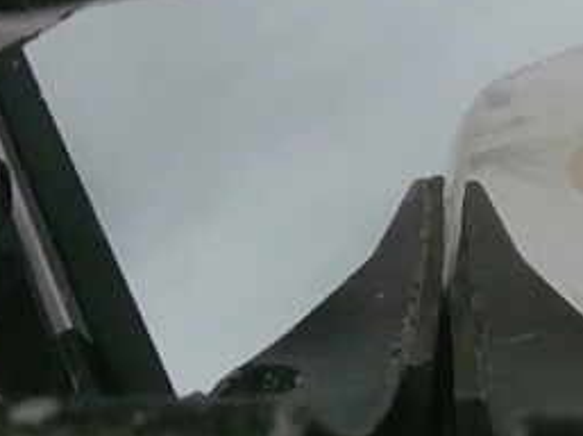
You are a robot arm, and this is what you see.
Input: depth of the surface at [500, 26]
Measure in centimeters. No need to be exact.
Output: 57 cm
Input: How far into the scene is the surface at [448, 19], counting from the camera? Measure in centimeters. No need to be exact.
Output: 59 cm
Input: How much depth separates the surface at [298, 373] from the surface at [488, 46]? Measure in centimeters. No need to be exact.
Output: 48 cm
